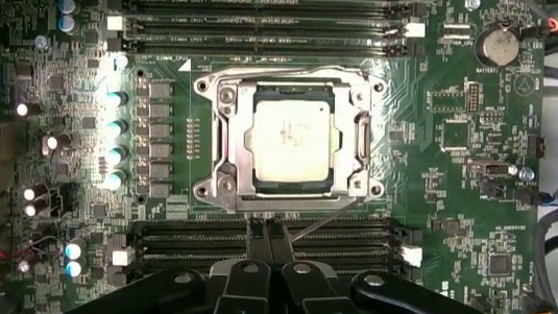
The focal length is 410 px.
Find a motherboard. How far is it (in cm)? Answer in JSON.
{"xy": [186, 100], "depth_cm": 22.0}
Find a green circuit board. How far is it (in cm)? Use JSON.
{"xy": [452, 110], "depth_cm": 23.0}
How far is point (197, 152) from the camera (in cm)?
22.2
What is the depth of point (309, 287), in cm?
10.4
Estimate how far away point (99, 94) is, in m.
0.217
